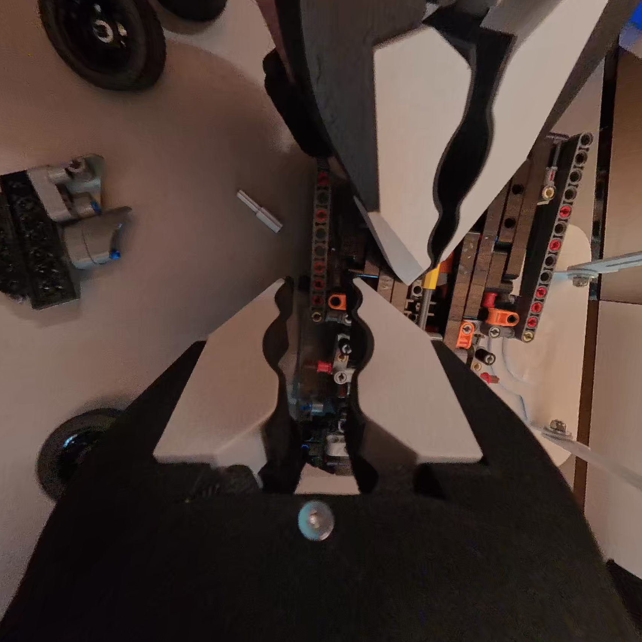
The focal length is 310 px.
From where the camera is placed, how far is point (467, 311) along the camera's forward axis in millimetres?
159

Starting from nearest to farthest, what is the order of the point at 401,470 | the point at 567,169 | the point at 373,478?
the point at 401,470 → the point at 567,169 → the point at 373,478

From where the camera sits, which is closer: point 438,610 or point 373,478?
point 438,610

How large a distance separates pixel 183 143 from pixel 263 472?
0.641 feet

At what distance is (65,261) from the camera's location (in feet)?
0.449

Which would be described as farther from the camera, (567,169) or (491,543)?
(567,169)

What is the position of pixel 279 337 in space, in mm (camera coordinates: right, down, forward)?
(-14, 5, 102)

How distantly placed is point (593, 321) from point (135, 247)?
1.321 ft

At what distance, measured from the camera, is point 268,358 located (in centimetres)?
9.0

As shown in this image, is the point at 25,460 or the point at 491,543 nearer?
the point at 491,543

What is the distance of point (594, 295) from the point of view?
30.9cm

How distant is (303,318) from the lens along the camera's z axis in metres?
0.192

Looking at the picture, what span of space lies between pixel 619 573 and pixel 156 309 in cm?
50.0

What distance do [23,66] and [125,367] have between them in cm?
15.2

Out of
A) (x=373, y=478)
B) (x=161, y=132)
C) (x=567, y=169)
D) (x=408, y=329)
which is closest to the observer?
(x=408, y=329)

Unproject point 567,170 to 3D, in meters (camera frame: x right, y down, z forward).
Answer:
(0.115, -0.070, 0.140)

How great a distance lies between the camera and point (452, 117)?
0.248 ft

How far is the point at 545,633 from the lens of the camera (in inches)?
1.61

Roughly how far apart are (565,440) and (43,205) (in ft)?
1.216

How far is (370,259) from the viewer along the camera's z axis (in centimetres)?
14.5

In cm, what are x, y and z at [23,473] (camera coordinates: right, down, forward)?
(-14.6, 7.4, 15.1)

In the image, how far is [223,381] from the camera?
0.080m

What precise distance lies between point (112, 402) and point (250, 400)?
130 mm
